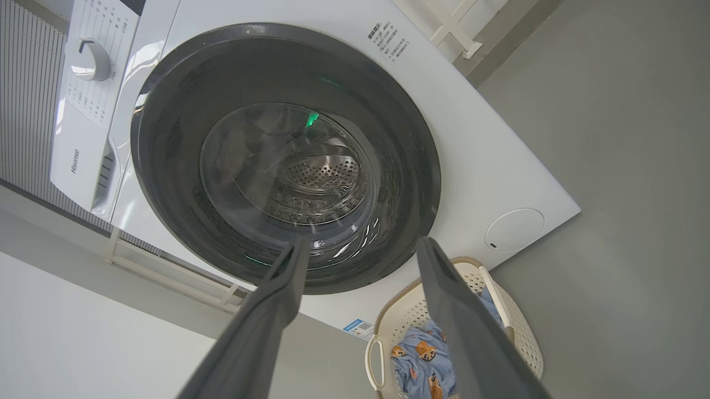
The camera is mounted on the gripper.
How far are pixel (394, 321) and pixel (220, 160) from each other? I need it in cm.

47.6 cm.

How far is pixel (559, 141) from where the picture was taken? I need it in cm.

63.0 cm.

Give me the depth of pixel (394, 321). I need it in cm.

59.9 cm.

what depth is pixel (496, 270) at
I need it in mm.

575 mm.

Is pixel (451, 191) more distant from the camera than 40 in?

No.

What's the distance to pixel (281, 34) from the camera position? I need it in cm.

29.2 cm.

